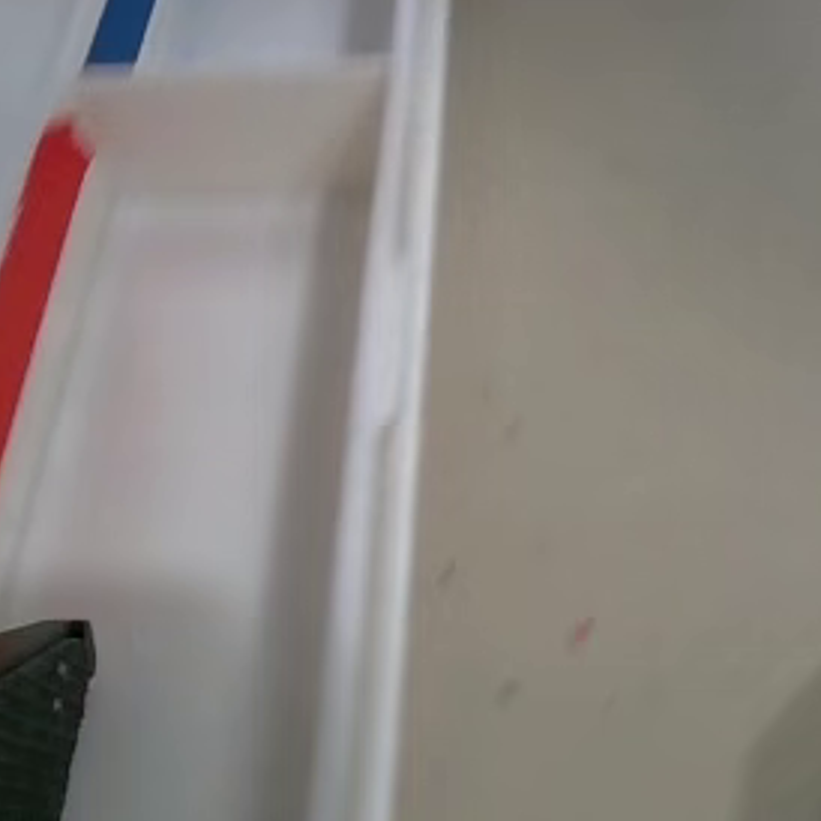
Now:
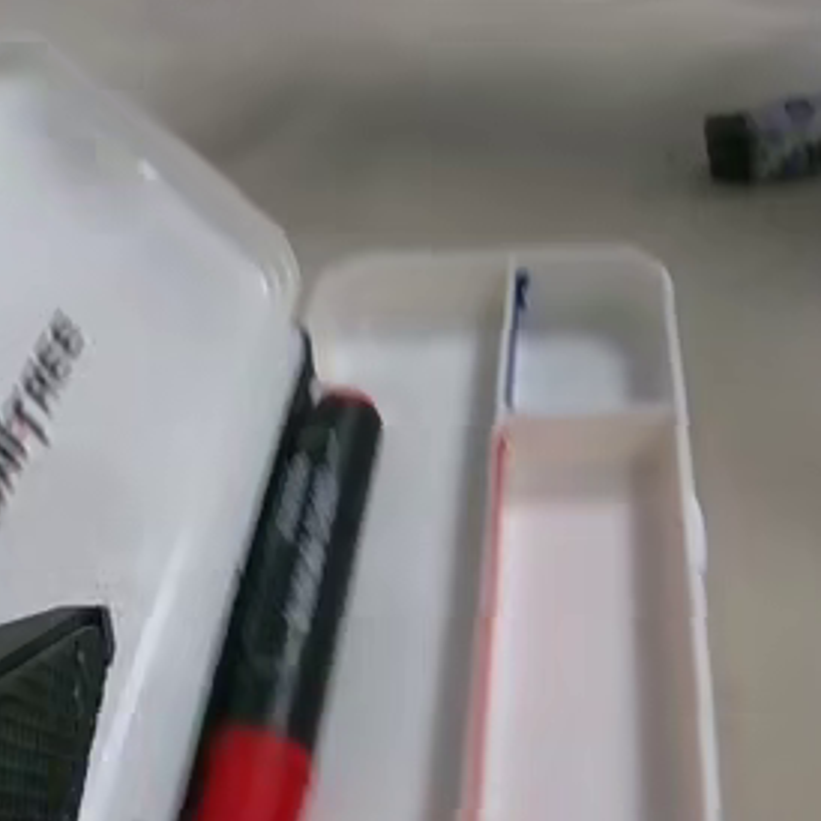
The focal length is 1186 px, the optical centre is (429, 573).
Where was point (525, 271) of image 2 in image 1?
out of view
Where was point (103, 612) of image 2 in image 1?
on the gripper
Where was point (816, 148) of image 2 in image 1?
out of view
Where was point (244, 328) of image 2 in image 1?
out of view
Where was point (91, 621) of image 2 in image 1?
on the gripper
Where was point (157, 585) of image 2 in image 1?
out of view
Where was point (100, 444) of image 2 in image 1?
out of view
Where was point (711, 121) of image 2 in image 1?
out of view
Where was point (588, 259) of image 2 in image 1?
out of view
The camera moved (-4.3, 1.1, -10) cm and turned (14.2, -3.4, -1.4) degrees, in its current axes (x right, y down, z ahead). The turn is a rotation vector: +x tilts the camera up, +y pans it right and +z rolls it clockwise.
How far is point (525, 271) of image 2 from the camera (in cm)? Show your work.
In image 1: out of view, so can't triangulate
Estimated depth ≈ 26.8 cm
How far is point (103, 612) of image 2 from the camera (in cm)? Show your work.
In image 1: it moves with the camera, so can't triangulate
Estimated depth ≈ 10.7 cm
